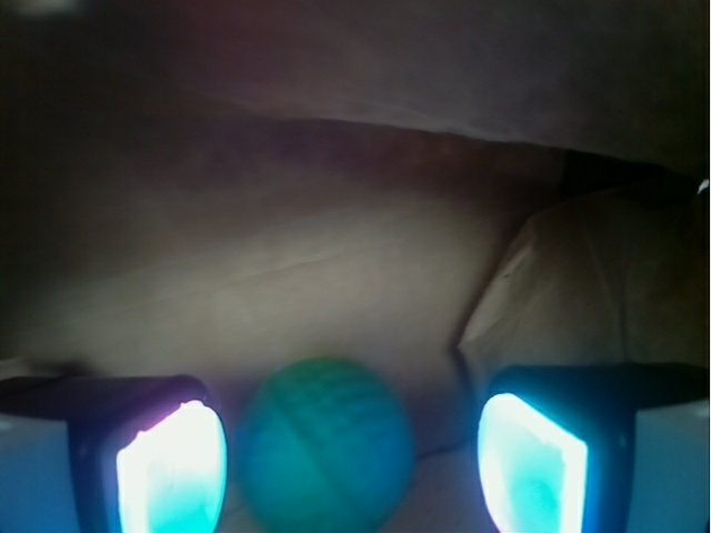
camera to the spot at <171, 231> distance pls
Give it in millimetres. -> approx. 102 millimetres
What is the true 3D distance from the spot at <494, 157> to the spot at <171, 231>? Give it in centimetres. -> approx. 9.8 centimetres
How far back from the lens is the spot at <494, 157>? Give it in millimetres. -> approx. 110 millimetres
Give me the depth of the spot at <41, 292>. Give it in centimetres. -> approx. 9.8 centimetres
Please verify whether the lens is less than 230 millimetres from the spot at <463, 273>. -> yes
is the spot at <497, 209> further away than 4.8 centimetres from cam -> yes
